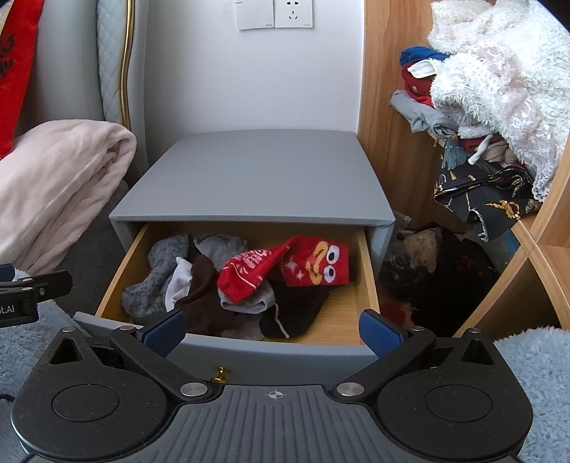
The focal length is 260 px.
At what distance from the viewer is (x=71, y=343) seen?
0.066 metres

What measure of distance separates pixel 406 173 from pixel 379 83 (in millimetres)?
245

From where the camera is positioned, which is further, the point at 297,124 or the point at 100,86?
the point at 297,124

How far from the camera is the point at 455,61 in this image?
0.187 metres

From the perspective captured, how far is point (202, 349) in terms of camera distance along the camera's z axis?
0.243 m

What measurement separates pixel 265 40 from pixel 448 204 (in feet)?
1.582

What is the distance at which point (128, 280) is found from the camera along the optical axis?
1.189ft

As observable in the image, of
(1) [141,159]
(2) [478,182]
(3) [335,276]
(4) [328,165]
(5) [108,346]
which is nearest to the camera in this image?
(5) [108,346]

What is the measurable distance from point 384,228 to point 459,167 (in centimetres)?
13.4

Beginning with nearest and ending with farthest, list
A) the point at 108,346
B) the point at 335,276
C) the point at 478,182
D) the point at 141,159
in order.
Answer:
the point at 108,346 < the point at 478,182 < the point at 335,276 < the point at 141,159

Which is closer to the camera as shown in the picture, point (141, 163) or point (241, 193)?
point (241, 193)

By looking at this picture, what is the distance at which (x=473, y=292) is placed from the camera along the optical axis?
47.3cm

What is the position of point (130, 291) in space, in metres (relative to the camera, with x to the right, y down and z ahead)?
(-0.206, 0.063, 0.342)

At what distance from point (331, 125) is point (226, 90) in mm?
262

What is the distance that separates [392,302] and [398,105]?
454mm

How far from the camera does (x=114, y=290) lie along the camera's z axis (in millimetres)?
328

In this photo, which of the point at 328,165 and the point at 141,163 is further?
the point at 141,163

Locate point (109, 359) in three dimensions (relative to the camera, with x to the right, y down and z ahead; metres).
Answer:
(-0.056, 0.039, 0.073)

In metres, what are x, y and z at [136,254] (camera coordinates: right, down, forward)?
(-0.221, 0.011, 0.389)

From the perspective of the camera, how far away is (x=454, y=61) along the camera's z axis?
0.617 ft

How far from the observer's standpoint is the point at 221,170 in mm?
449

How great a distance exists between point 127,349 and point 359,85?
0.618 m

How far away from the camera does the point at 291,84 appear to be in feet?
1.669
